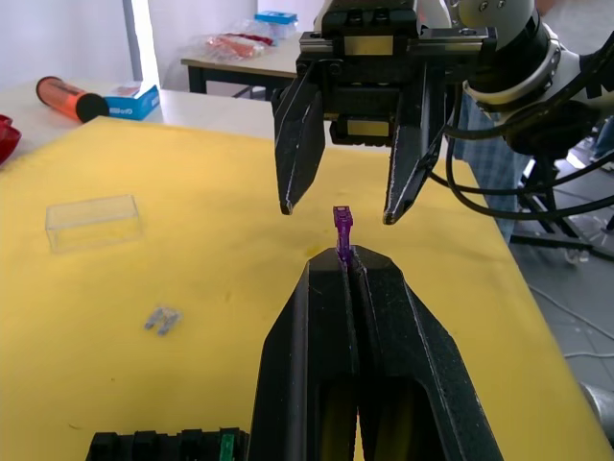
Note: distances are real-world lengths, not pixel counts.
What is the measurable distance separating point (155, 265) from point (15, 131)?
0.933 feet

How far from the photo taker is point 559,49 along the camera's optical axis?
0.259 meters

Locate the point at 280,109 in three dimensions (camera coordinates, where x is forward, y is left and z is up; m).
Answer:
(0.150, 0.009, 0.046)

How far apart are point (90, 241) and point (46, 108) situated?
434 millimetres

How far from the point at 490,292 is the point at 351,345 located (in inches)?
10.23

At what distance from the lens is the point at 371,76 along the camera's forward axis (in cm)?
16.1

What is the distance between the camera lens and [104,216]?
0.312m

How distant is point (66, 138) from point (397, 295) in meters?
0.512

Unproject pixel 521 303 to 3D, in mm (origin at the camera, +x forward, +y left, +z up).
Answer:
(275, -160, -57)

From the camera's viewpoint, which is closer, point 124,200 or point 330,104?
point 330,104

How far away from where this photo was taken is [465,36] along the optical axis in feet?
0.476

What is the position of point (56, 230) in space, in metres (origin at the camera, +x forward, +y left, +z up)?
(0.287, 0.190, -0.005)

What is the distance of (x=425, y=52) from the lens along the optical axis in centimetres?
15.0

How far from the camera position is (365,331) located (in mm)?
66

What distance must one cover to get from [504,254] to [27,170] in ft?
1.534

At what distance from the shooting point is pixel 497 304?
0.888ft

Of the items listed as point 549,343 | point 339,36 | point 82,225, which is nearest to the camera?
point 339,36

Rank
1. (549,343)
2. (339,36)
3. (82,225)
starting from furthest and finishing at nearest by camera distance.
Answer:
1. (82,225)
2. (549,343)
3. (339,36)

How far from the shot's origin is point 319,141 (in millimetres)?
156

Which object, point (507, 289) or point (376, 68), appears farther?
point (507, 289)

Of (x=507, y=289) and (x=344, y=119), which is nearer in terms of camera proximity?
(x=344, y=119)

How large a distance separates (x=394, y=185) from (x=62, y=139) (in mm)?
481

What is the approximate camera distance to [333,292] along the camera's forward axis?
0.236 feet
